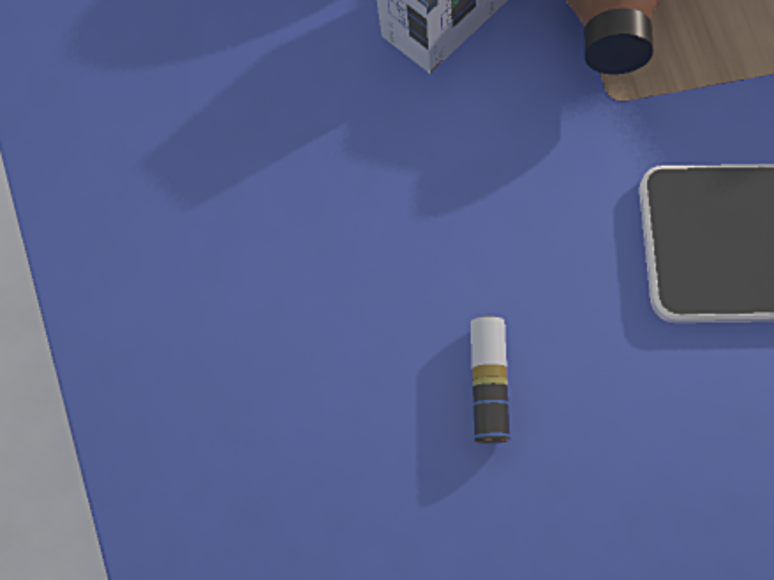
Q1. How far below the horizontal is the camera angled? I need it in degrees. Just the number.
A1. 71

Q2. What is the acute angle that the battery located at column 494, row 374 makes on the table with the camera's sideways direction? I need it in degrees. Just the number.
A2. 90

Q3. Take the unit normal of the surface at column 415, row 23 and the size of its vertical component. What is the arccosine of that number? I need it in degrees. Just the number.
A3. 90

